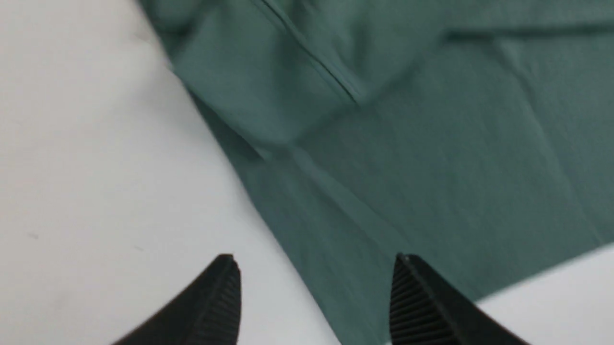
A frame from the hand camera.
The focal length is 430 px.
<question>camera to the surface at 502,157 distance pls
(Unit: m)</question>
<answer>About 0.225 m.</answer>
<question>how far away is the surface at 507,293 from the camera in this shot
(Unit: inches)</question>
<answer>Roughly 9.5 in from the viewpoint.</answer>
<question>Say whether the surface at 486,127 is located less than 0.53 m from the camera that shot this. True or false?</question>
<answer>True</answer>
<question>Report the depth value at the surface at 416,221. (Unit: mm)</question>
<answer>I'd estimate 237 mm.</answer>
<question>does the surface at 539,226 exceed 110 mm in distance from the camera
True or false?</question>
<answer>True</answer>
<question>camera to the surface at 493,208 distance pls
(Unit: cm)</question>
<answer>I'd say 23.1 cm.</answer>
